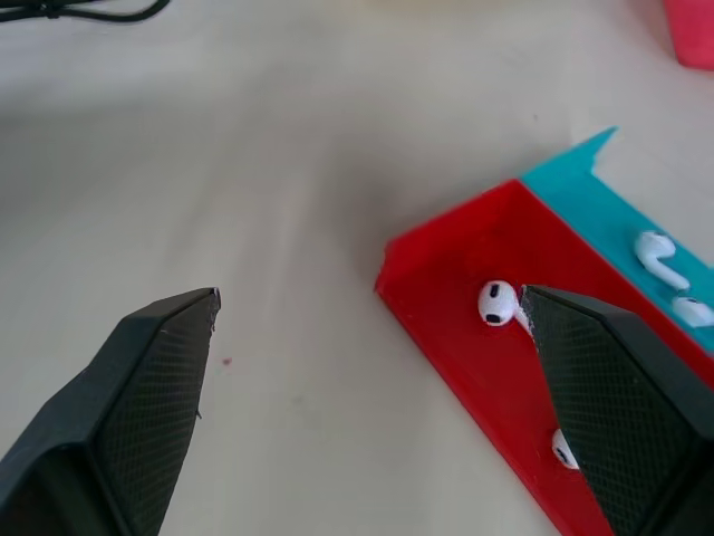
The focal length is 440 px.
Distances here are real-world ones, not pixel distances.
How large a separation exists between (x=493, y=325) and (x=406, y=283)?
0.141 ft

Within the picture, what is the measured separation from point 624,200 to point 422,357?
0.159 m

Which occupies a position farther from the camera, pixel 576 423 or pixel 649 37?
pixel 649 37

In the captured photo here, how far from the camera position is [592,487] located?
2.92 inches

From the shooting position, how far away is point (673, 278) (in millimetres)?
218

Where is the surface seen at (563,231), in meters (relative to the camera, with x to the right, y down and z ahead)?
(0.094, -0.016, 0.193)

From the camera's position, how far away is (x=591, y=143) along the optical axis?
0.779 feet

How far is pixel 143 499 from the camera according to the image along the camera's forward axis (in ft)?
0.215

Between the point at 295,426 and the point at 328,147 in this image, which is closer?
the point at 295,426

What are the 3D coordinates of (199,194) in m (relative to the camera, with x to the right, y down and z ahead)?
(-0.080, -0.039, 0.234)

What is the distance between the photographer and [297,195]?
0.237m

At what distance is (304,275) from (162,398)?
0.141 meters

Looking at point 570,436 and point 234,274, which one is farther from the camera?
point 234,274

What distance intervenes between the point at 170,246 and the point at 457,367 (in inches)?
5.75

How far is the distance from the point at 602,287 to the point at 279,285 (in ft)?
0.469

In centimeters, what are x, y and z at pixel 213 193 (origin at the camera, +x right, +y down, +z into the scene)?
(-7.2, -4.0, 23.5)

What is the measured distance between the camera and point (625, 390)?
67mm

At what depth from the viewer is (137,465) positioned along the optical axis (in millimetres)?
64

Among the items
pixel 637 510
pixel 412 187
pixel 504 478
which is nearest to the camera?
pixel 637 510

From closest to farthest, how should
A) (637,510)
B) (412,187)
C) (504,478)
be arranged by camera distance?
(637,510)
(504,478)
(412,187)

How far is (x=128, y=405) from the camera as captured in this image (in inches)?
2.42

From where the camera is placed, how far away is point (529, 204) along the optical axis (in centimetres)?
20.1

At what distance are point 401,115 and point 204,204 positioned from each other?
13.5cm
